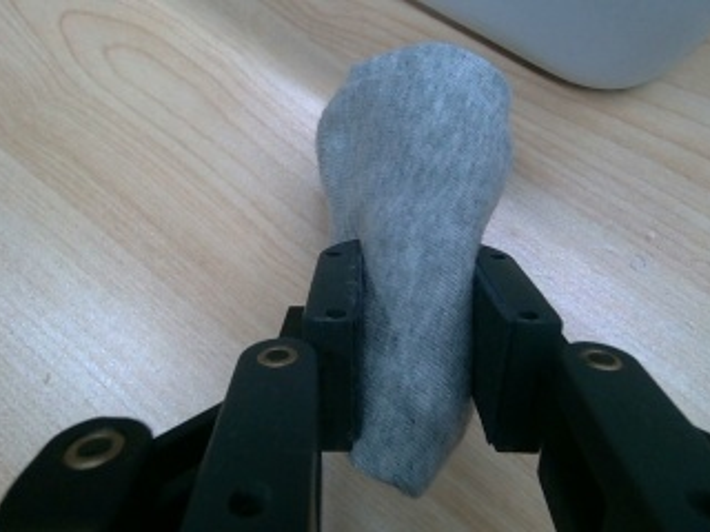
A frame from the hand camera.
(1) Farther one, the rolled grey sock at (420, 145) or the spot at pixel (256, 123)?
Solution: spot at pixel (256, 123)
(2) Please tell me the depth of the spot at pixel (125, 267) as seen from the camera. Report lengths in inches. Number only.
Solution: 5.6
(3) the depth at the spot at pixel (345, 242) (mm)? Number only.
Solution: 99
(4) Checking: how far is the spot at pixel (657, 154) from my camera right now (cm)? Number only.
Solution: 14.8
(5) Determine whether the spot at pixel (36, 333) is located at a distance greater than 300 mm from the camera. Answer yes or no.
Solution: no
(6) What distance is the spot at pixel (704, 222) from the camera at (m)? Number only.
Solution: 0.141
